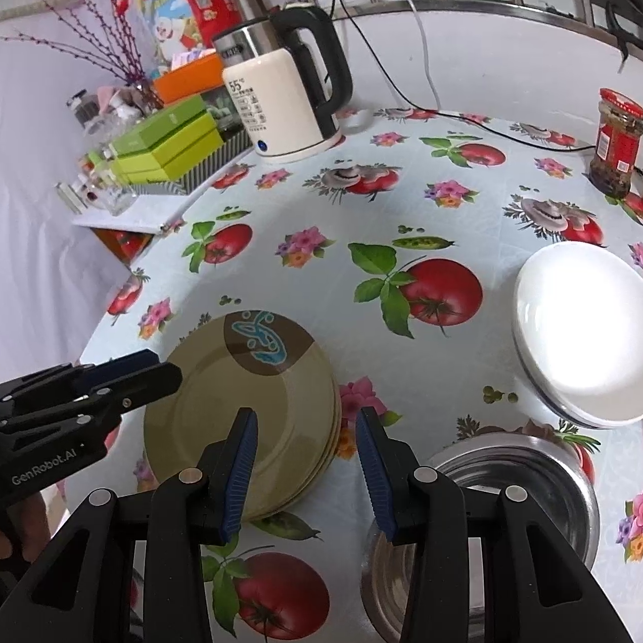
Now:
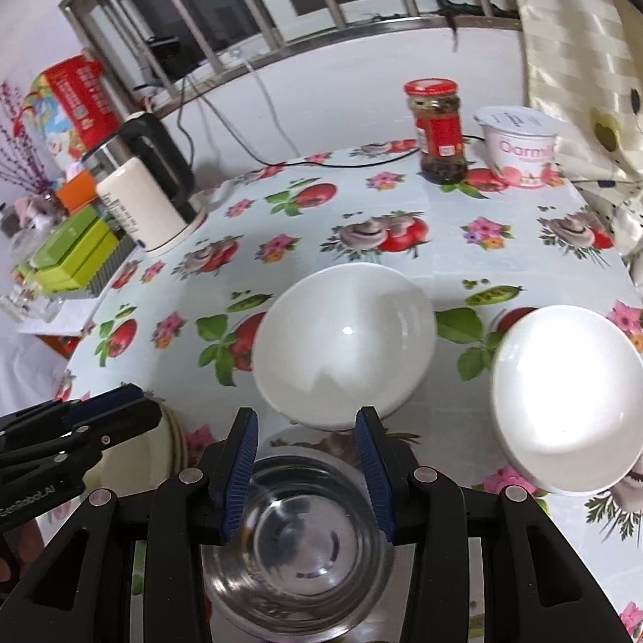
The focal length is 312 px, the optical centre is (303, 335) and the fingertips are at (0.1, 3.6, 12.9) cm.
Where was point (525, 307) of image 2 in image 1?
out of view
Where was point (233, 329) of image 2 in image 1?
[404, 267]
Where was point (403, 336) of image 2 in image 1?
out of view
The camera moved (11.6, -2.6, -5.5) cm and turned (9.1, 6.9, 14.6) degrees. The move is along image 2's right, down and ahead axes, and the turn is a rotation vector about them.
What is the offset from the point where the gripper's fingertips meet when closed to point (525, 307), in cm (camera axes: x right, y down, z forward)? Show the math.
Match in image 1: out of view, so can't triangulate
Depth ~ 21.0 cm
Right of the camera ~ 18.5 cm
Down from the camera ~ -2.3 cm
Offset = (right, down, depth) - fingertips = (18.5, -2.3, 21.0) - (0.1, 3.6, 12.9) = (18.4, -5.9, 8.1) cm
Between the fingers? no
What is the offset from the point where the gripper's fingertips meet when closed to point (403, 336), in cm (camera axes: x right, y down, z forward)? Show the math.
Match in image 1: out of view, so can't triangulate
Depth ~ 17.1 cm
Right of the camera ~ 5.7 cm
Down from the camera ~ 0.1 cm
Offset = (right, down, depth) - fingertips = (5.7, 0.1, 17.1) - (0.1, 3.6, 12.9) = (5.6, -3.5, 4.2) cm
Between the fingers? no
